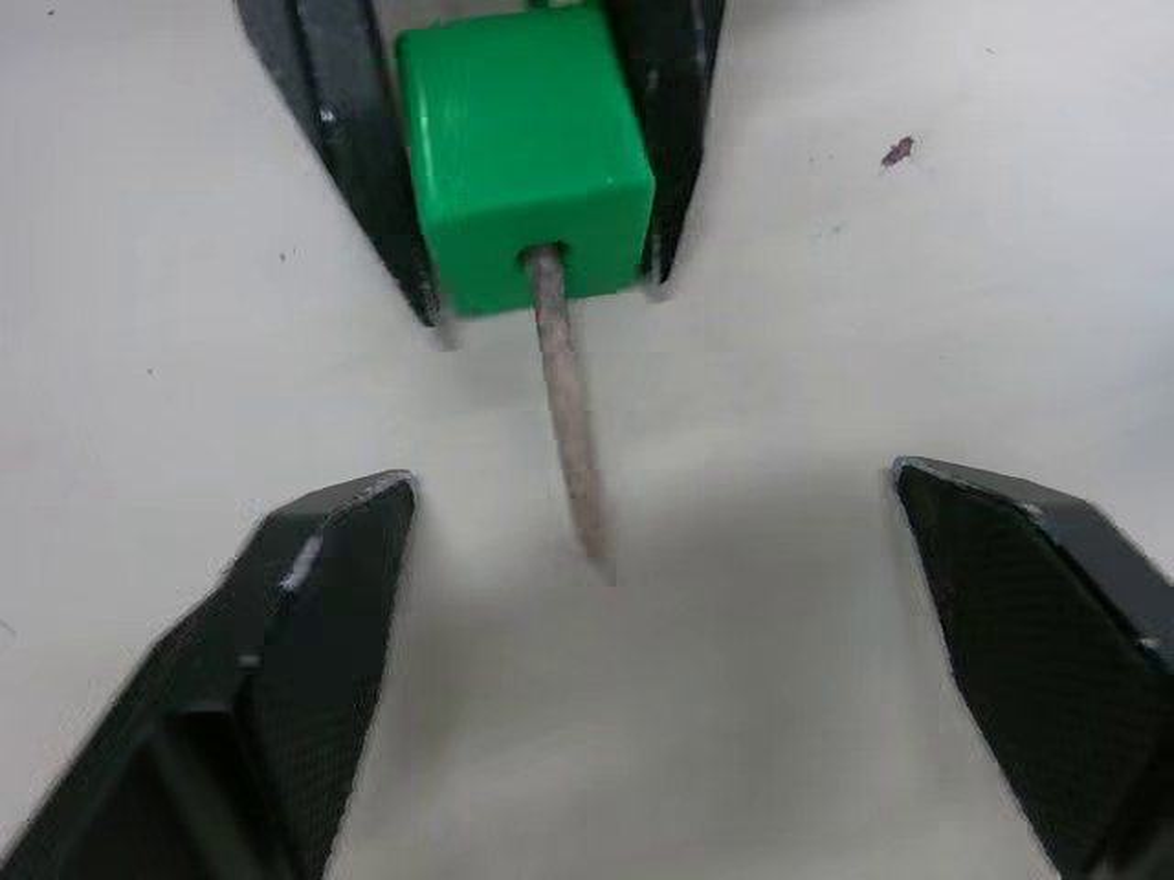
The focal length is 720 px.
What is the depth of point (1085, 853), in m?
0.066
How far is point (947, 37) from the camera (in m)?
0.119
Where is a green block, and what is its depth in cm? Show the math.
Pixel: (523, 129)
Edge pixels: (414, 178), (640, 138)
Apparent span = √((640 - 414)² + (178 - 138)²) = 230 px
Actual span ≈ 2.7 cm
Distance from the camera = focal length × actual span / apparent span = 720 × 2.7 / 230 = 8.5 cm
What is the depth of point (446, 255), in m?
0.088
